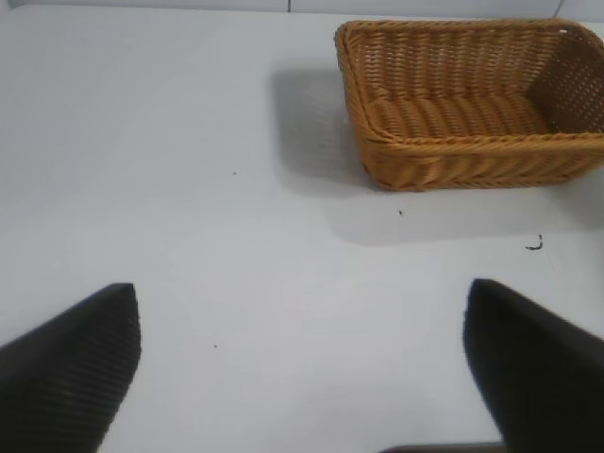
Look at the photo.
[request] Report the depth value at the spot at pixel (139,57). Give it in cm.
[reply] About 55 centimetres from the camera.
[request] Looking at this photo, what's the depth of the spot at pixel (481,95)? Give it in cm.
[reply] Roughly 54 centimetres from the viewpoint.
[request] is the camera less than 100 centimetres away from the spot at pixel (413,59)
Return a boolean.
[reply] True
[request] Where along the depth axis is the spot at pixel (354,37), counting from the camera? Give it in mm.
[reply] The camera is 475 millimetres from the spot at pixel (354,37).
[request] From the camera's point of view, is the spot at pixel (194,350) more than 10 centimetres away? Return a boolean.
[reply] True
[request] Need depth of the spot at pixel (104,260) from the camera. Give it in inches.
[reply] Somewhere near 15 inches.
